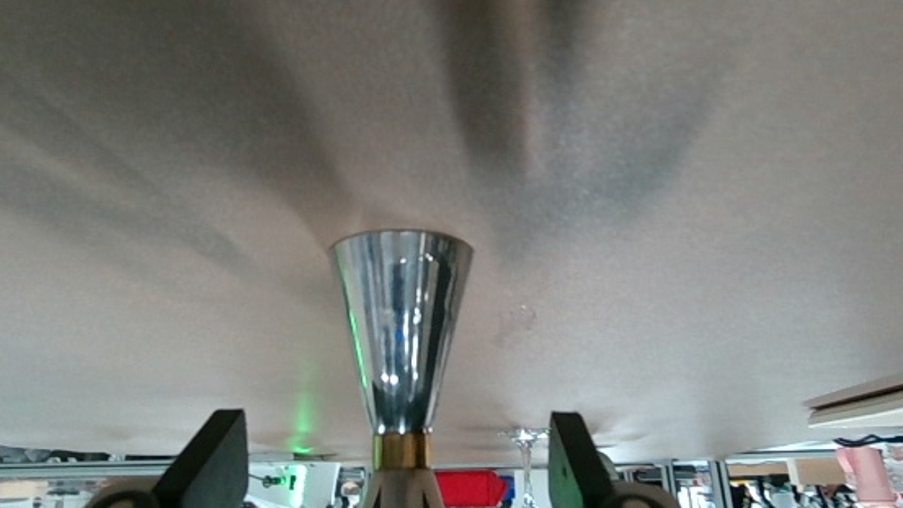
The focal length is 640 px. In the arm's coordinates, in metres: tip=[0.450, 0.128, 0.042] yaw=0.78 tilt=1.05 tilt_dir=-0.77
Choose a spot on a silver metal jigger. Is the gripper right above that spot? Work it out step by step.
Silver metal jigger: at (400, 325)
Where the gripper would land: (394, 270)
Gap right in the image ≈ 0.003 m
Gap up in the image ≈ 0.014 m, ignoring height (the point only appears below the landing spot because of the viewpoint)
Image right, in the arm's axes = (cos(yaw), sin(yaw)) = (cos(0.78), sin(0.78)) = (0.711, 0.703)
Image up, in the arm's axes = (-sin(yaw), cos(yaw)) = (-0.703, 0.711)
Move = gap right × image right + gap up × image up = 0.003 × (0.711, 0.703) + 0.014 × (-0.703, 0.711) = (-0.008, 0.012) m
New position = tip + move = (0.450, 0.128) + (-0.008, 0.012) = (0.442, 0.140) m
Distance to move = √((-0.008)² + 0.012²) = 0.014 m
Lined up (within 0.02 m)? 0.014 < 0.02, so yes
